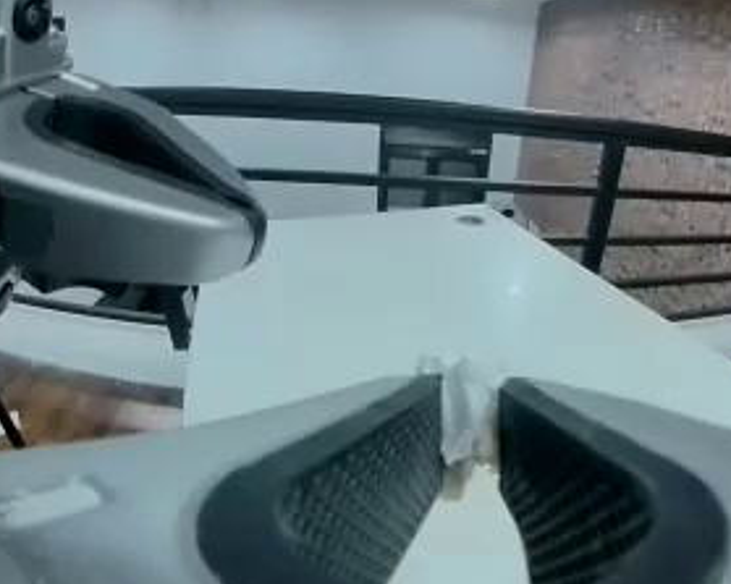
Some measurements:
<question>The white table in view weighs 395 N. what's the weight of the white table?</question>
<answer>395 N</answer>
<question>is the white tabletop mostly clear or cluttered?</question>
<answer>It's mostly clear.</answer>
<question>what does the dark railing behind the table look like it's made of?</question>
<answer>It looks like painted metal.</answer>
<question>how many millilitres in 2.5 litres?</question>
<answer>2500 mL</answer>
<question>Assess if the small tissue at column 459, row 420 is at a larger distance from the camera than pixel column 496, row 35.</question>
<answer>No</answer>
<question>Which is closest to the camera between pixel column 383, row 454 and pixel column 658, row 250? Answer in a sentence.</question>
<answer>Pixel column 383, row 454 is nearer the lens.</answer>
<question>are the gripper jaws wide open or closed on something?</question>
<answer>They're closed on a small crumpled whitish item.</answer>
